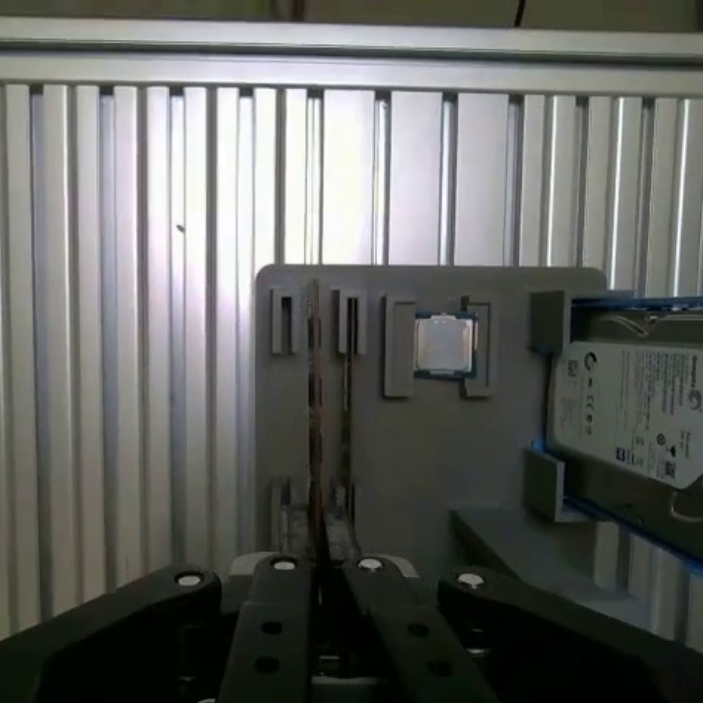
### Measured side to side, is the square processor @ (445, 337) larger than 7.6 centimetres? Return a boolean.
False

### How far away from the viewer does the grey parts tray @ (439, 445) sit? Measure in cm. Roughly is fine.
Maybe 34 centimetres.

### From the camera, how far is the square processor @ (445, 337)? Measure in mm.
About 329 millimetres from the camera.

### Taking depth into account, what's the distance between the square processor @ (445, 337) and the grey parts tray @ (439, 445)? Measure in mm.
Somewhere around 64 millimetres.

